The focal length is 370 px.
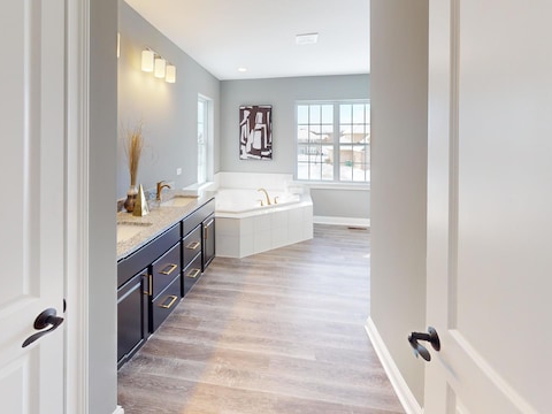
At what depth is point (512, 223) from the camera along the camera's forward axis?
0.66m

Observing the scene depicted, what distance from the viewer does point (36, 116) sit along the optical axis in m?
0.96

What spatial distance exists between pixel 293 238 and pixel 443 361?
4.35 m

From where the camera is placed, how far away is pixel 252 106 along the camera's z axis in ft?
21.9

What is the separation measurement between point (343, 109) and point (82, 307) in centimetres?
607

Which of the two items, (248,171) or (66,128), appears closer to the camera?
(66,128)

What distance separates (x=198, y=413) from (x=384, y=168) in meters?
1.69

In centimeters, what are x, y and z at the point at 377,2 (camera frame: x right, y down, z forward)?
(64, -129, 243)

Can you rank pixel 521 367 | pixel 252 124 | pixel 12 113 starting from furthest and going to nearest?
pixel 252 124, pixel 12 113, pixel 521 367

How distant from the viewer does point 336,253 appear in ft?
15.8

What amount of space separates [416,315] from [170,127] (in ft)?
12.1

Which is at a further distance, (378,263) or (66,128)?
(378,263)

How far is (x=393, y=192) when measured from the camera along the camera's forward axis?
2.12 metres

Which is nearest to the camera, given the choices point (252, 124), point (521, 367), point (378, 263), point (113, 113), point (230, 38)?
point (521, 367)

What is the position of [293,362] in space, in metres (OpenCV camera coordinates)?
(0.10, 0.95, 2.30)

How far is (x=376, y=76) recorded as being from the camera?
97.8 inches

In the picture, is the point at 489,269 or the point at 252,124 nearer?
the point at 489,269

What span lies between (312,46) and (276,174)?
2520 mm

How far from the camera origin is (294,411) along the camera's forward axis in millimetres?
1864

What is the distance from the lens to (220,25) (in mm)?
3892

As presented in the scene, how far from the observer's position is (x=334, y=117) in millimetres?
6702

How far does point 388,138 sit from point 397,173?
277 mm

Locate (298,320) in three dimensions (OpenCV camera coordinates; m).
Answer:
(0.17, 0.87, 2.89)
